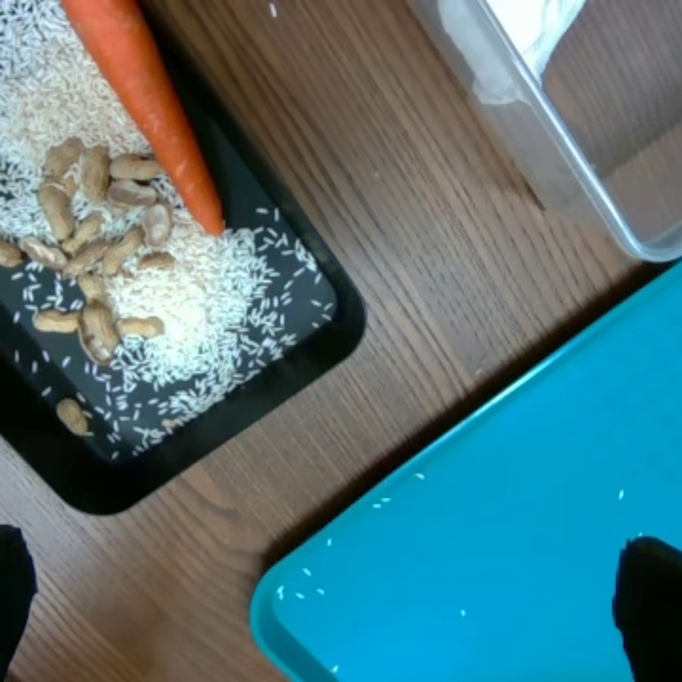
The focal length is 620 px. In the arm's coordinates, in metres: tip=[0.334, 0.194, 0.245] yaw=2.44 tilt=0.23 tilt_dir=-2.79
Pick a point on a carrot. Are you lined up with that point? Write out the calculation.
Carrot: at (116, 44)
Where the gripper would land: (272, 285)
Error right in the image ≈ -0.069 m
Error up in the image ≈ 0.114 m
Image right, in the arm's axes = (cos(yaw), sin(yaw)) = (cos(2.44), sin(2.44)) = (-0.764, 0.645)
Image up, in the arm's axes = (-sin(yaw), cos(yaw)) = (-0.645, -0.764)
Move = error right × image right + error up × image up = -0.069 × (-0.764, 0.645) + 0.114 × (-0.645, -0.764) = (-0.021, -0.132) m
Goal = tip + move = (0.334, 0.194) + (-0.021, -0.132) = (0.313, 0.062) m
Length of the move = √((-0.021)² + (-0.132)²) = 0.134 m
Lined up (within 0.02 m)? 0.134 ≥ 0.02, so no
